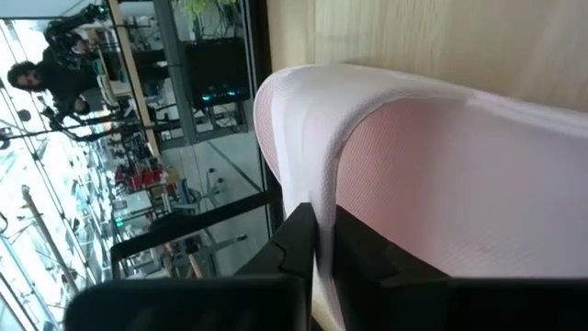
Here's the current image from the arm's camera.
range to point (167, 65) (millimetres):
2273
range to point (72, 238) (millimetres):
3796
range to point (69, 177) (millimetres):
3621
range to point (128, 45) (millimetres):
2063
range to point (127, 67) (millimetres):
2108
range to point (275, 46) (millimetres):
294
